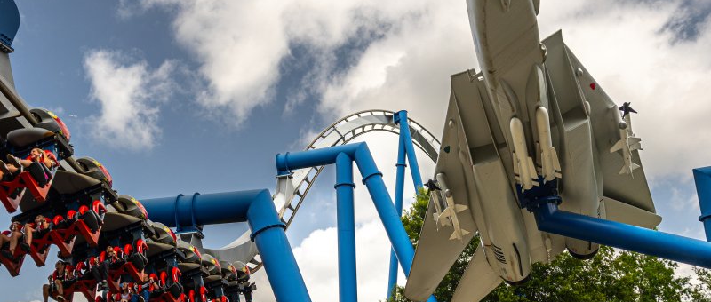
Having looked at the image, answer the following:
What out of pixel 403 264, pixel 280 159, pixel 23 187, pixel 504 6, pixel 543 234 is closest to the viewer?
pixel 504 6

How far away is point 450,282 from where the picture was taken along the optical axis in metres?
16.7

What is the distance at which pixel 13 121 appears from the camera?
28.1ft

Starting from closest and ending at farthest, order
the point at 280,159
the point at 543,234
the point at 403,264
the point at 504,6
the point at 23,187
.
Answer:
the point at 504,6, the point at 23,187, the point at 543,234, the point at 403,264, the point at 280,159

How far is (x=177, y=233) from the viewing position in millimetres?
13314

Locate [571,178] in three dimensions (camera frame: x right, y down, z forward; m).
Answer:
(2.86, 0.37, 9.14)

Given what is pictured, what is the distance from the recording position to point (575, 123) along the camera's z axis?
8.66 m

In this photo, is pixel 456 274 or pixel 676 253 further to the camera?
pixel 456 274

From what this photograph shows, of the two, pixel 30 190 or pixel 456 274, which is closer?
pixel 30 190

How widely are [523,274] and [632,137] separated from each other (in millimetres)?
2841

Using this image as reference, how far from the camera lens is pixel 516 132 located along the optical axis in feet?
25.8

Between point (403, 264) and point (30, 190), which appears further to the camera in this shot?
point (403, 264)

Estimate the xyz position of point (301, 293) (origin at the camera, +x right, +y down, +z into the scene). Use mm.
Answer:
(-935, 2479, 12014)

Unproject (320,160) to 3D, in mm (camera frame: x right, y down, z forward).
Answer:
(-791, 207, 15516)

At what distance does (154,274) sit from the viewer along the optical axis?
449 inches

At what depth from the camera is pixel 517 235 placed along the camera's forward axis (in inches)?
384

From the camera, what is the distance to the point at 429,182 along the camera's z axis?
29.8 ft

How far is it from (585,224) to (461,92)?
2195 mm

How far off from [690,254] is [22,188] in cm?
788

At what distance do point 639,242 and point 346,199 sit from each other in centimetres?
745

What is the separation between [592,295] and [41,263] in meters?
12.1

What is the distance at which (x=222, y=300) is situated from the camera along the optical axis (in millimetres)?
12880

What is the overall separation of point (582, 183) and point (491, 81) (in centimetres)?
225
